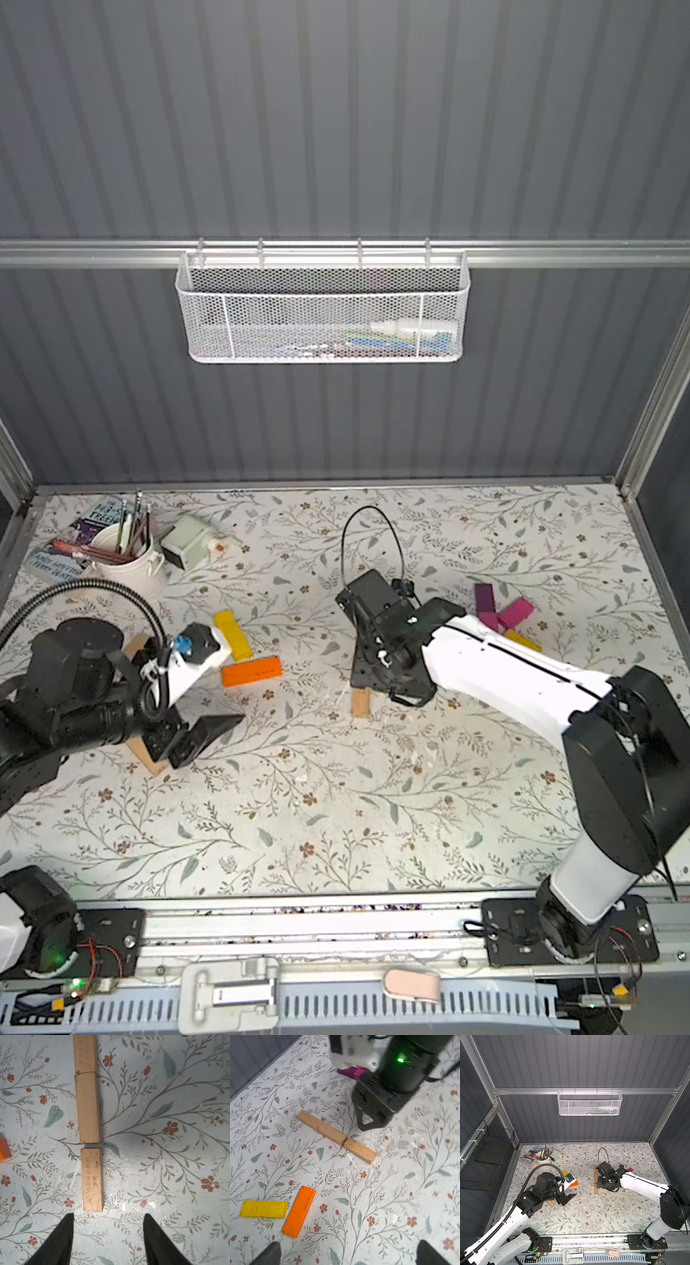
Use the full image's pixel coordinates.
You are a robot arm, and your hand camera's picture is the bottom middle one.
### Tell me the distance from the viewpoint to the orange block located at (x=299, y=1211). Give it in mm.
About 307 mm

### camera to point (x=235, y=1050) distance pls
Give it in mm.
About 504 mm

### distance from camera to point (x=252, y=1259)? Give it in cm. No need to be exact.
About 29 cm

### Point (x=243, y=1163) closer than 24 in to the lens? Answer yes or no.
Yes

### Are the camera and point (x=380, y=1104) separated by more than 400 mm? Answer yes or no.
No

